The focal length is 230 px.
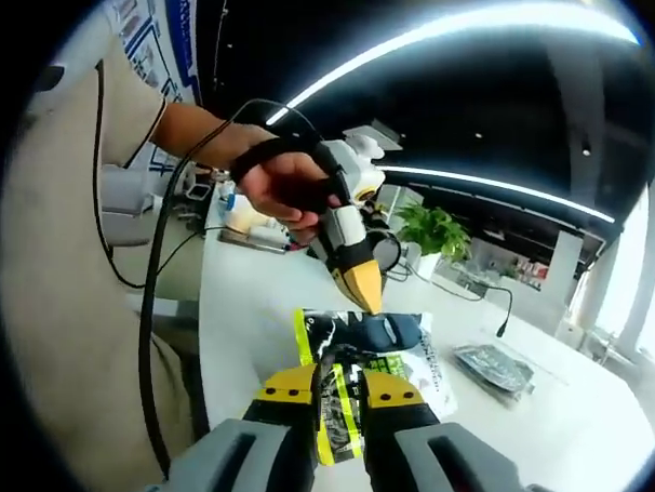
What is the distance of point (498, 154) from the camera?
2.528 m

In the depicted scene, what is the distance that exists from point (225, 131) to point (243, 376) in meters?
0.256

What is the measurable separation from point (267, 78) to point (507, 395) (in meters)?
4.642

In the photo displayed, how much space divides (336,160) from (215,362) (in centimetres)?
21.8

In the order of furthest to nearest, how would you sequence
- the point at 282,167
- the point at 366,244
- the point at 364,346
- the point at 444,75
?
1. the point at 444,75
2. the point at 282,167
3. the point at 366,244
4. the point at 364,346

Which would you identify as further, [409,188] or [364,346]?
[409,188]

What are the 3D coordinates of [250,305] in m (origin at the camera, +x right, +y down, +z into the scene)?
(-0.099, 0.074, 0.272)

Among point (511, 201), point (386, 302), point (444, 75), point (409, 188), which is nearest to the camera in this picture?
point (386, 302)

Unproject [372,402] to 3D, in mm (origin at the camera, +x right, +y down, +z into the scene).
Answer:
(16, 60, 72)

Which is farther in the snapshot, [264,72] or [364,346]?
[264,72]

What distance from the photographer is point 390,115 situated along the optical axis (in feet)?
10.421

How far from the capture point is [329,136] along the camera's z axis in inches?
197.11

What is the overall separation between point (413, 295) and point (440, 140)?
11.744 ft

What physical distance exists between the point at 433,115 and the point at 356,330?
346.3cm

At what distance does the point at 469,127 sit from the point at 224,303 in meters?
3.448

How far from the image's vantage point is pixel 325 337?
16.5 cm

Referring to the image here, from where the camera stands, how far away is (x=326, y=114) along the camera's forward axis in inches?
158.66

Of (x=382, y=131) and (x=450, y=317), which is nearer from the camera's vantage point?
(x=450, y=317)

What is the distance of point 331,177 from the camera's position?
0.701 ft

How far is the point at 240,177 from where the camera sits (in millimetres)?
226

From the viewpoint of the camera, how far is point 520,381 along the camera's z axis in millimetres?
199

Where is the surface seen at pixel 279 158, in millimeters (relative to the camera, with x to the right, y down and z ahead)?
(-51, -91, 222)

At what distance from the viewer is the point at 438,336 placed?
0.344m
